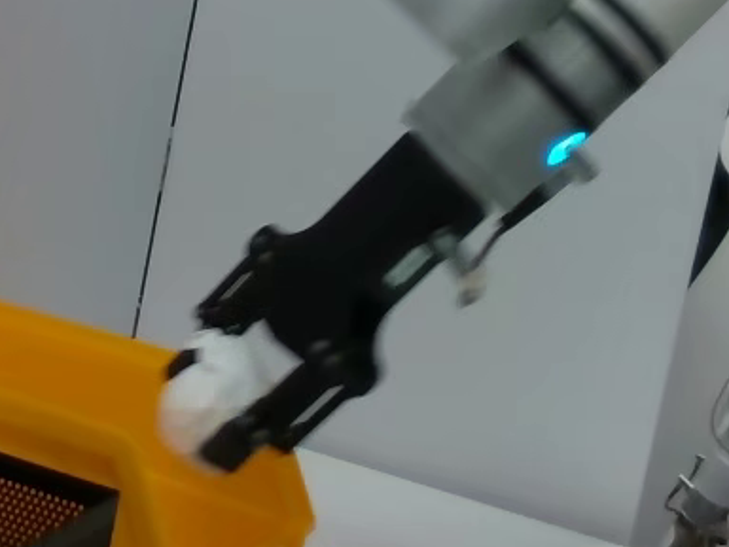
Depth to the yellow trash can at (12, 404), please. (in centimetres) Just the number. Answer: 43.4
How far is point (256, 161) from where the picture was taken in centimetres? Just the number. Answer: 87.9
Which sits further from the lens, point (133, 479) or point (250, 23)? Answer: point (250, 23)
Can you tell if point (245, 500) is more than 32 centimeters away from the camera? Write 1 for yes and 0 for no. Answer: 1
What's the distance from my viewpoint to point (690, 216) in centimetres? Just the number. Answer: 81.1
